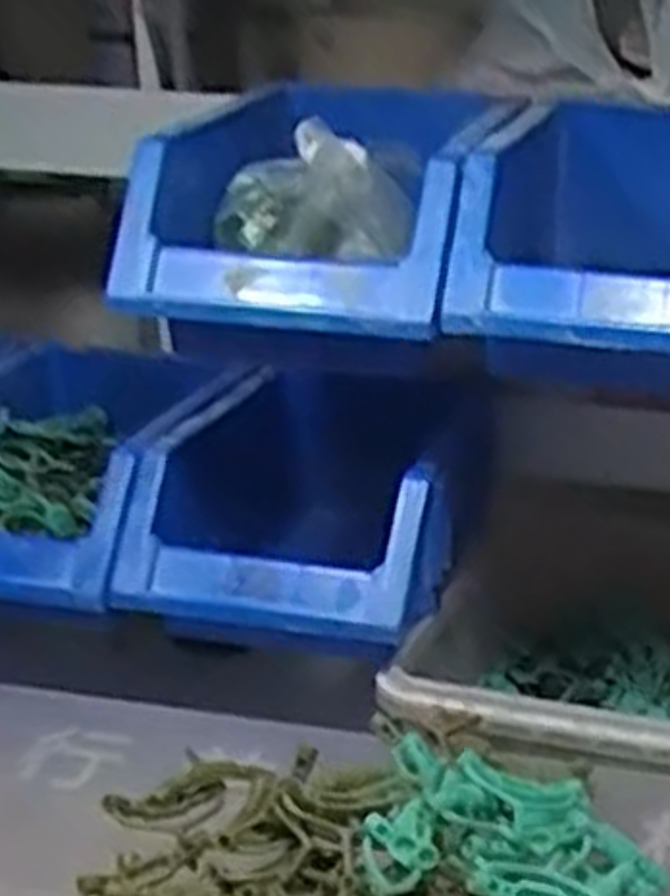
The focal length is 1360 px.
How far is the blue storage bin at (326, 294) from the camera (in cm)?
53.7
